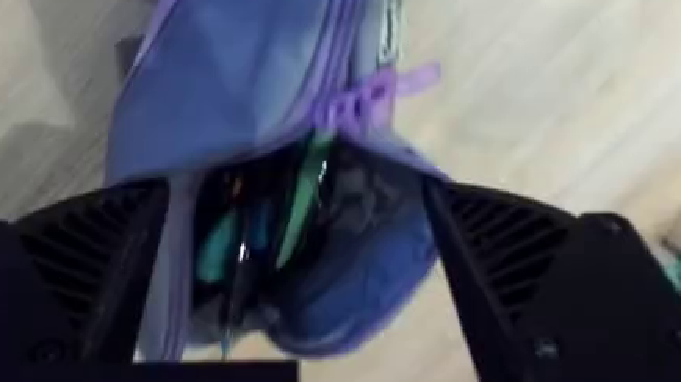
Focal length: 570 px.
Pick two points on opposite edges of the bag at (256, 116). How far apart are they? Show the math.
Physical size ≈ 10.2 cm
Edge pixels: (113, 120), (390, 114)
Apparent size = √((390 - 113)² + (120 - 114)²) = 277 px
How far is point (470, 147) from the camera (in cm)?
31.3
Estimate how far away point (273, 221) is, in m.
0.232
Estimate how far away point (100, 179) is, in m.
0.267
